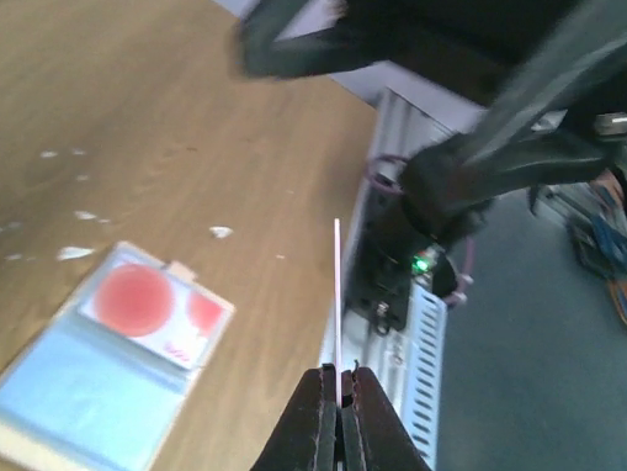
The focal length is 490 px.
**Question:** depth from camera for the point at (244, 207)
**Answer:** 47 centimetres

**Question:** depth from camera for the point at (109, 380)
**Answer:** 32 centimetres

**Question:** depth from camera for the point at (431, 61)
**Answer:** 18 centimetres

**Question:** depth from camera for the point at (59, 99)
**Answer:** 43 centimetres

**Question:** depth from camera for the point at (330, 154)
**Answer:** 58 centimetres

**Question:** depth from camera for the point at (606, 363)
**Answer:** 64 centimetres

